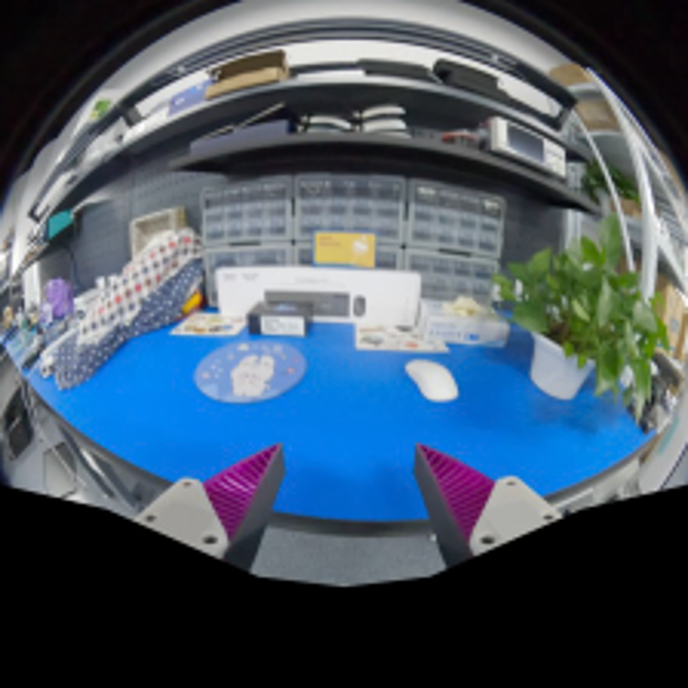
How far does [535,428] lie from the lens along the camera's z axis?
0.335 meters

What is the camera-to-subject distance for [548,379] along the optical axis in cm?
40.7

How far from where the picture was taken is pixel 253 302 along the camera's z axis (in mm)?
675

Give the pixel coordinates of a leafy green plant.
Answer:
[585, 308]

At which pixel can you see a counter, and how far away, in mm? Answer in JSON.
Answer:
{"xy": [339, 431], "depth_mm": 350}

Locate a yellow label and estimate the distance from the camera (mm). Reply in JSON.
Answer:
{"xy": [342, 247], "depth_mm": 599}

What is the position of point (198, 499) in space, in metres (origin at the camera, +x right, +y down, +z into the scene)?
(-0.059, 0.063, 0.082)

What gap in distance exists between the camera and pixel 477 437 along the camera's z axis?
0.332 m

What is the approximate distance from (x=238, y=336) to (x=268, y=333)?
0.254ft

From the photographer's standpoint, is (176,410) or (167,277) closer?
(176,410)

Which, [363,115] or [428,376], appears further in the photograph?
[363,115]

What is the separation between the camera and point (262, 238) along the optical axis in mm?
663

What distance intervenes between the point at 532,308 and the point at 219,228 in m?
0.788

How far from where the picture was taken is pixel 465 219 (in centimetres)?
59.9

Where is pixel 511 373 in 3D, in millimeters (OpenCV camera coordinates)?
(351, 63, 486)

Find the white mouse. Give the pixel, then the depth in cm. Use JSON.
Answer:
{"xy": [431, 379], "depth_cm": 42.7}

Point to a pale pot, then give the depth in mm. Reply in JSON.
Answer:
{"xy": [560, 367], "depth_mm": 373}

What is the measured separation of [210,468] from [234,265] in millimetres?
586

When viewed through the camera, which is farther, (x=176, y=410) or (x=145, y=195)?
(x=145, y=195)

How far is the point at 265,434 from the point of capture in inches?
13.30

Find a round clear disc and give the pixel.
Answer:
(250, 373)

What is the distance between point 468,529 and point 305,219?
2.278 ft

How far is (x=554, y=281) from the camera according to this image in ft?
1.299
